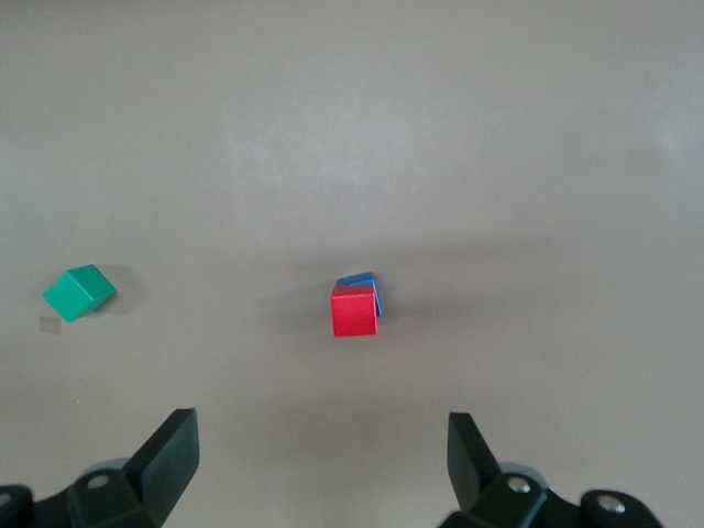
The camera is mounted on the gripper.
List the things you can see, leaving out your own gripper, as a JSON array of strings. ["red cube", "blue cube", "green cube"]
Okay, the red block seen at (x=353, y=309) versus the spot at pixel (x=535, y=449): which one's closer to the camera? red block seen at (x=353, y=309)
If you stretched a string from the red block seen at (x=353, y=309) straight to the blue cube seen at (x=367, y=279), how long would it be? In centimeters, please. Number only. 6.2
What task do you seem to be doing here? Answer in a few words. Picking up or stacking blocks
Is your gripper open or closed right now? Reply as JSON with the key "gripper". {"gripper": "open"}
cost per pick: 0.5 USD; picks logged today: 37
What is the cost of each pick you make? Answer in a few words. 0.5 USD per pick
Estimate the distance between the camera and the green cube seen at (x=78, y=293). In centimeters, please. Number only. 52.3
